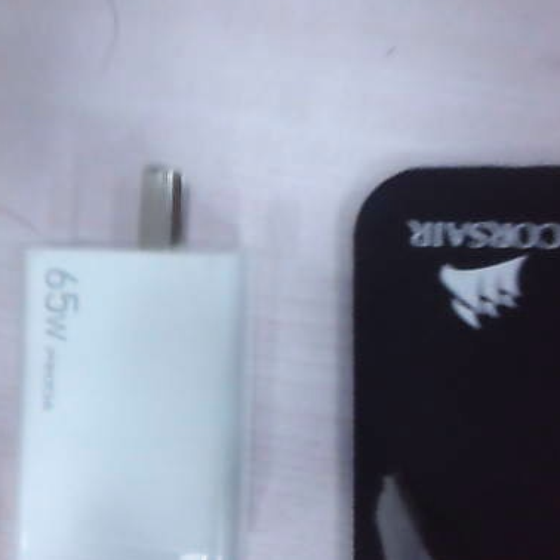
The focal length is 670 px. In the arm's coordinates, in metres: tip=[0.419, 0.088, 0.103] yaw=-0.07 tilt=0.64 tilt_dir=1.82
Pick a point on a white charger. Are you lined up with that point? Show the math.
White charger: at (132, 380)
Going straight down, the gripper lands at: (182, 420)
Error right in the image ≈ -0.010 m
Error up in the image ≈ 0.008 m
Image right, in the arm's axes = (cos(yaw), sin(yaw)) = (cos(-0.07), sin(-0.07)) = (0.998, -0.070)
Image up, in the arm's axes = (-sin(yaw), cos(yaw)) = (0.070, 0.998)
Move = error right * image right + error up * image up = -0.010 * (0.998, -0.070) + 0.008 * (0.070, 0.998) = (-0.009, 0.009) m
Target = tip + move = (0.419, 0.088) + (-0.009, 0.009) = (0.410, 0.097) m
Length of the move = sqrt((-0.009)^2 + 0.009^2) = 0.013 m
Lined up (within 0.02 m)? 0.013 < 0.02, so yes
